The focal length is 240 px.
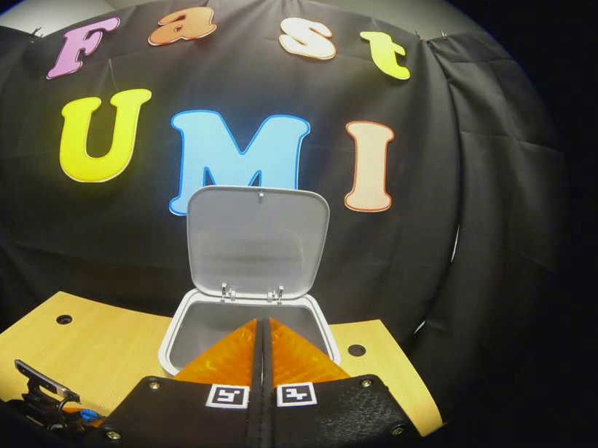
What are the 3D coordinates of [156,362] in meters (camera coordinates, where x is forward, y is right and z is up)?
(0.356, -0.301, -0.361)

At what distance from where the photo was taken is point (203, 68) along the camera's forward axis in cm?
43.7

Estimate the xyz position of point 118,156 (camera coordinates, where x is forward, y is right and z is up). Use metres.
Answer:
(0.427, -0.444, 0.198)

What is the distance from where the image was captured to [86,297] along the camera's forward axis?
1.542 feet

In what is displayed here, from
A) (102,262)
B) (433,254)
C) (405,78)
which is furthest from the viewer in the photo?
(433,254)

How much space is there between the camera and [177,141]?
46.9 cm

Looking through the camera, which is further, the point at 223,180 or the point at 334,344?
the point at 223,180

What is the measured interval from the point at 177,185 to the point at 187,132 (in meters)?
0.151

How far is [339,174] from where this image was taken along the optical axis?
1.985ft

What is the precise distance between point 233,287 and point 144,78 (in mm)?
634

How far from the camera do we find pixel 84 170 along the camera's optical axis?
1.304 feet

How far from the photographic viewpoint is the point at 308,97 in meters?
0.531

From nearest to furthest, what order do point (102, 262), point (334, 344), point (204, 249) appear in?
point (334, 344) < point (204, 249) < point (102, 262)

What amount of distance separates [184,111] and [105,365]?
719mm

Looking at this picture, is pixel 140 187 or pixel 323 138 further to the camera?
pixel 323 138

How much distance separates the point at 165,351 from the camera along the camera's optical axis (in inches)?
7.13

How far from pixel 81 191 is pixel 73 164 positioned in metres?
0.093

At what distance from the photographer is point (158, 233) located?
1.661 ft

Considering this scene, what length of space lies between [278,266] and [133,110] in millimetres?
562

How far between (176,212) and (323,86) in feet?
1.791

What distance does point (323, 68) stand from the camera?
20.37 inches

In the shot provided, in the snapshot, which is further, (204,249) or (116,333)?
(116,333)

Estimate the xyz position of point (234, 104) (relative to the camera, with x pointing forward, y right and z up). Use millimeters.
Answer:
(487, -149, 337)
